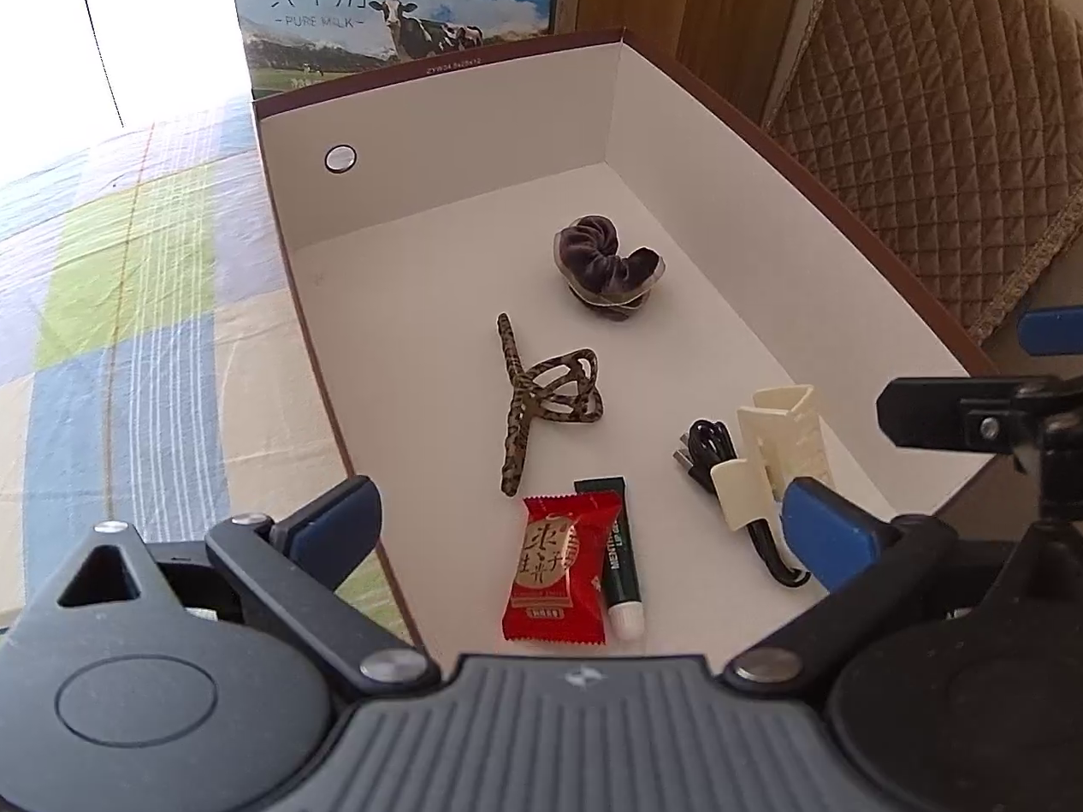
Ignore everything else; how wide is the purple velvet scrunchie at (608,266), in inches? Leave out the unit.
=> 2.6
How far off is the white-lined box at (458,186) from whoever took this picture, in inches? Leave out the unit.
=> 16.9
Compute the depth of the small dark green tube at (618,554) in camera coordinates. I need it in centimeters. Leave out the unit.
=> 28.4
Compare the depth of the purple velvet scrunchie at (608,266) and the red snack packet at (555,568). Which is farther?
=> purple velvet scrunchie
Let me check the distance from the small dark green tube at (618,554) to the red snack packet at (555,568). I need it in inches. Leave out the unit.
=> 1.6
